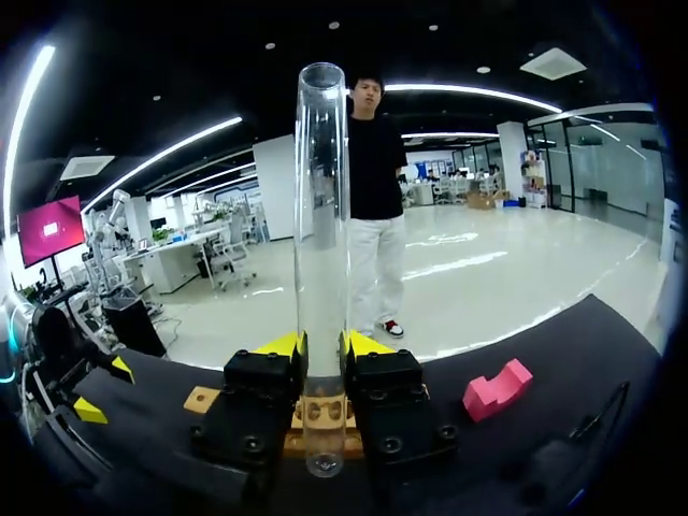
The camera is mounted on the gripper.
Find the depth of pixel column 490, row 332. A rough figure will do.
4 ft
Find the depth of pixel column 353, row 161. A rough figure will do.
4 ft
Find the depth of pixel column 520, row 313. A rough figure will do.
4 ft
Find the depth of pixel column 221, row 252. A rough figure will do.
10 ft
